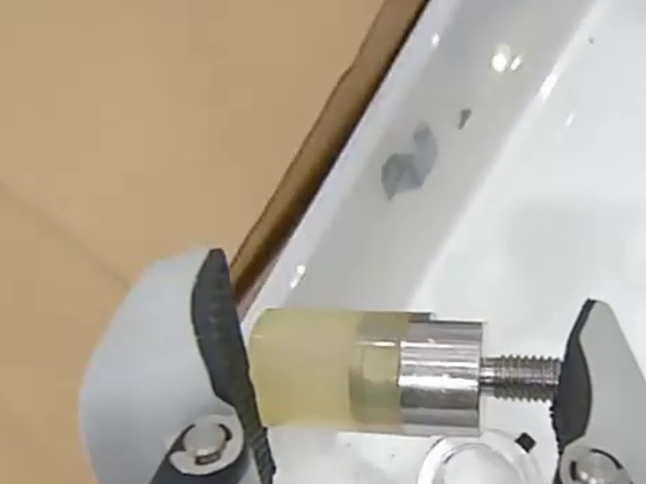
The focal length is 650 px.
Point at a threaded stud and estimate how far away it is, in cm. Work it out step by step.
Location: (318, 381)
Opposite edges: (401, 434), (405, 311)
Span in the image = √((405 - 401)² + (434 - 311)²) = 123 px
Actual span ≈ 2.5 cm
Distance = focal length · actual span / span in the image = 650 · 2.5 / 123 = 13.2 cm
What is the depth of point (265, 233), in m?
0.253
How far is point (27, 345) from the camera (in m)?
0.255
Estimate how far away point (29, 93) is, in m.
0.292
